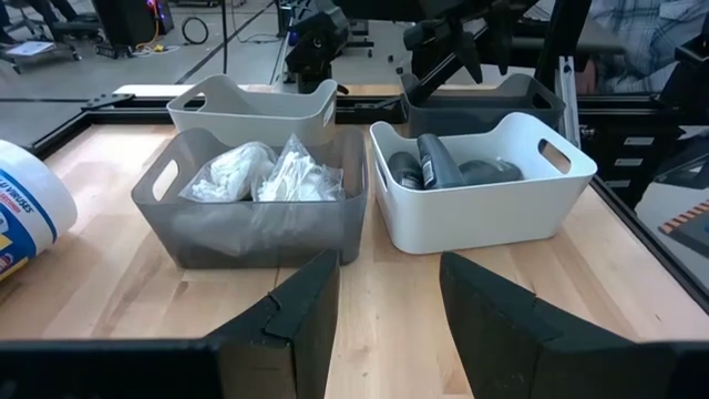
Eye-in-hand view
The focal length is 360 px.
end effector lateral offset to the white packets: left: 10.4 centimetres
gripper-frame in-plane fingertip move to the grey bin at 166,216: left: 16.9 centimetres / down: 5.6 centimetres
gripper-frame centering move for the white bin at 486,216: right: 10.5 centimetres / down: 6.6 centimetres
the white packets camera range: 34.6 centimetres
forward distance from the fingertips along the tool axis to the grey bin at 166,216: 17.6 centimetres
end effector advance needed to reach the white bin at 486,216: 20.3 centimetres
